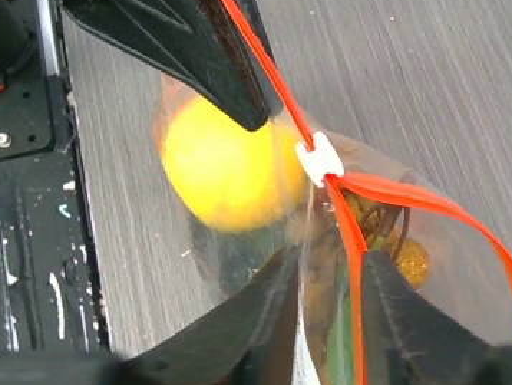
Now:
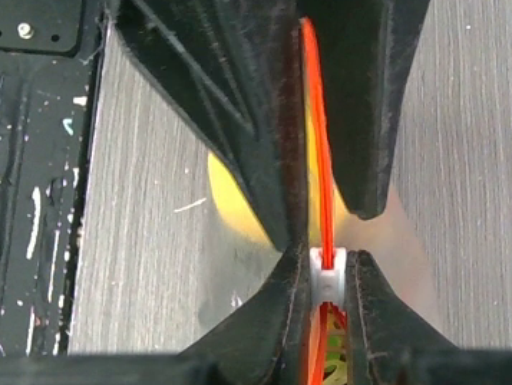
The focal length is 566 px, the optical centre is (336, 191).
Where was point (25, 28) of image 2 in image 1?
[2, 137]
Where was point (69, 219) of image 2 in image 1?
[89, 292]
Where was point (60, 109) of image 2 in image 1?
[54, 199]
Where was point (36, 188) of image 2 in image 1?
[52, 274]
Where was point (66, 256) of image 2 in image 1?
[95, 326]
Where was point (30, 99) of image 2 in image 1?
[25, 198]
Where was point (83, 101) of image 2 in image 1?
[72, 185]
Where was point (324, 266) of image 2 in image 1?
moved
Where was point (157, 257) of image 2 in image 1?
[178, 302]
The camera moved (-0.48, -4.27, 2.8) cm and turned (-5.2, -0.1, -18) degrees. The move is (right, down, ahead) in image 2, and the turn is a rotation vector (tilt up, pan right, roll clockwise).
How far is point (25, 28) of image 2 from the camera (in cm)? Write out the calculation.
In image 1: (2, 137)
Lens distortion: small
Corrected for the turn = (2, 137) rotated by (5.2, 0.1, 18) degrees = (38, -18)
Disparity in y = -18 − 28 = -46 px
Pixels from centre = -18 − 191 = -209 px
Depth = (focal length × move down − pixels from centre × move ahead) / disparity = (566 × (-4.27) − (-209) × 2.8) / (-46) = (-2416.82 − (-585.2)) / (-46) = -1831.62 / (-46) = 39.8 cm
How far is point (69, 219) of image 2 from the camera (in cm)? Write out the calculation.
In image 1: (89, 292)
Lens distortion: small
Corrected for the turn = (89, 292) rotated by (5.2, 0.1, 18) degrees = (81, 160)
Disparity in y = 160 − 219 = -59 px
Pixels from centre = 160 − 191 = -31 px
Depth = (focal length × move down − pixels from centre × move ahead) / disparity = (566 × (-4.27) − (-31) × 2.8) / (-59) = (-2416.82 − (-86.8)) / (-59) = -2330.02 / (-59) = 39.5 cm
